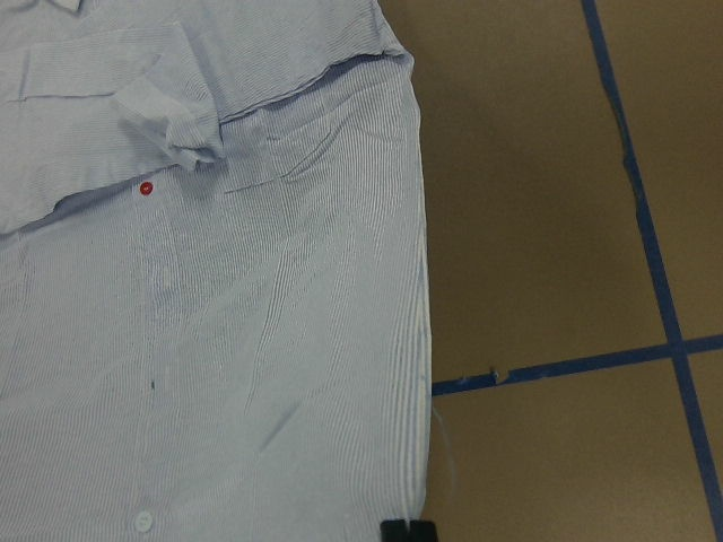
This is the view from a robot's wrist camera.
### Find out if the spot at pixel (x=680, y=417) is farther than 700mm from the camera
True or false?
False

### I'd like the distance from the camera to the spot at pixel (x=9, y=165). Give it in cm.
51.6cm

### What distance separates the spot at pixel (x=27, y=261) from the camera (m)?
0.500m

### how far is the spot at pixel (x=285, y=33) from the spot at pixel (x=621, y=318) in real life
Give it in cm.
36.7cm

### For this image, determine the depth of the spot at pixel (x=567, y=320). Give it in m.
0.392m

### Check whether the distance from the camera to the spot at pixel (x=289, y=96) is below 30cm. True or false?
False

